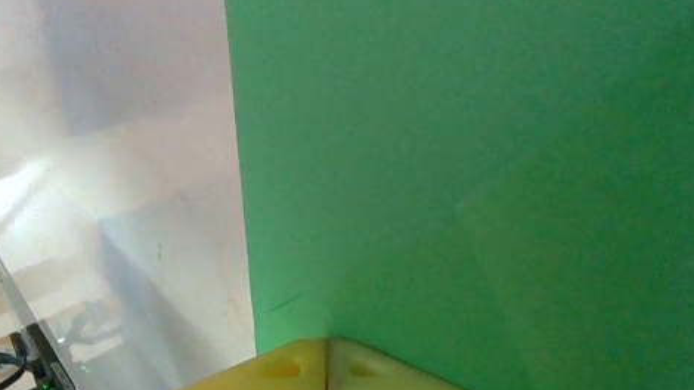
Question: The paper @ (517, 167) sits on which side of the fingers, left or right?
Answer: Right.

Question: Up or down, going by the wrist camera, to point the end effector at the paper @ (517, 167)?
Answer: Up.

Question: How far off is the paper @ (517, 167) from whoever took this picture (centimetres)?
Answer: 5.6cm.

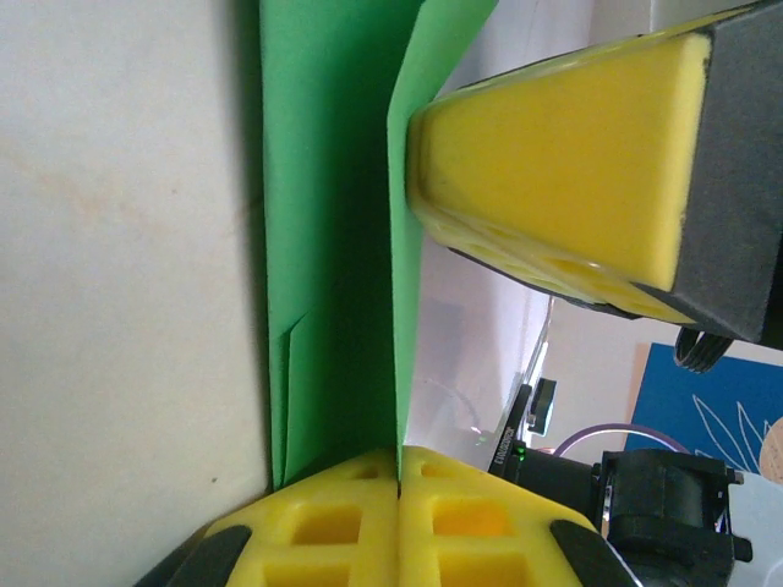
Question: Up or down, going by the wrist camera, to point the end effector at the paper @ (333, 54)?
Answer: Up.

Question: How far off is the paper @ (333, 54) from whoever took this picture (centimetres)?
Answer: 6.6cm.

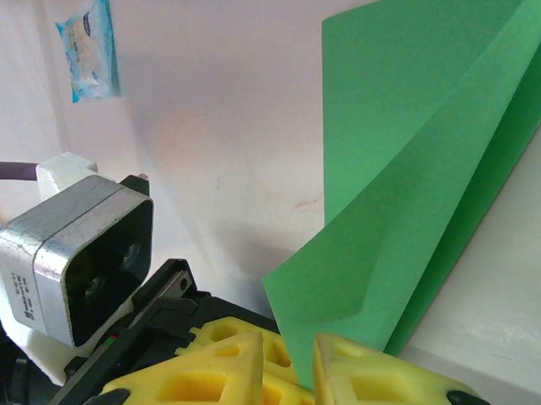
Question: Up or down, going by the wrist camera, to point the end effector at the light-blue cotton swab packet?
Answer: Up.

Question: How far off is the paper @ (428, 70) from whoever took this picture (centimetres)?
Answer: 10.5cm.

